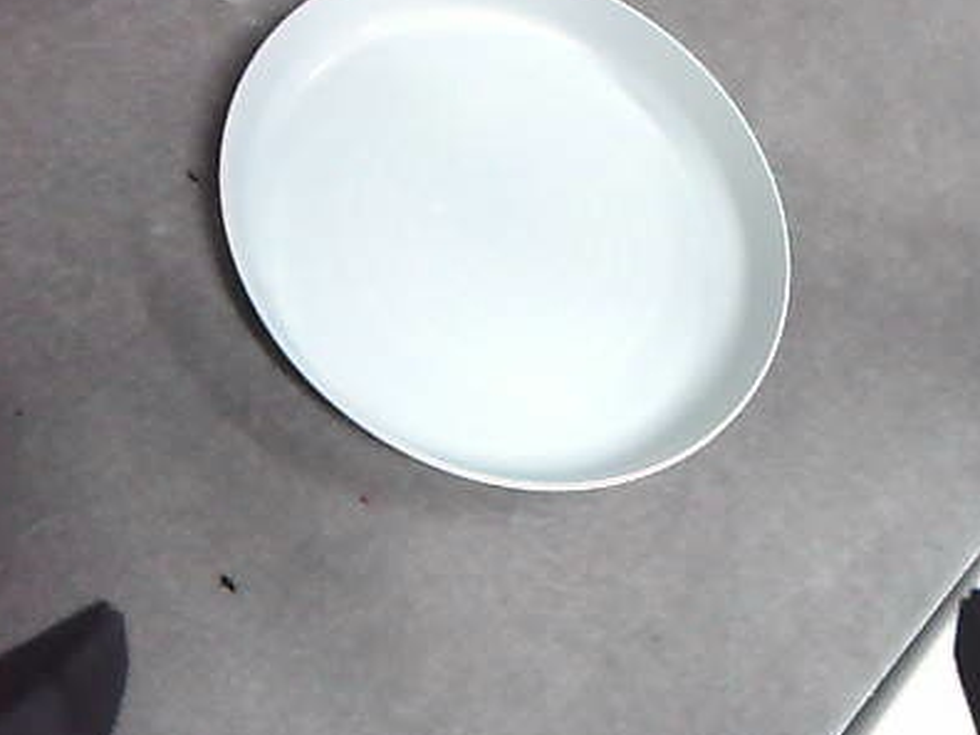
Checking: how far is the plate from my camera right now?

36.8 cm.

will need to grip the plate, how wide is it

18.8 cm.

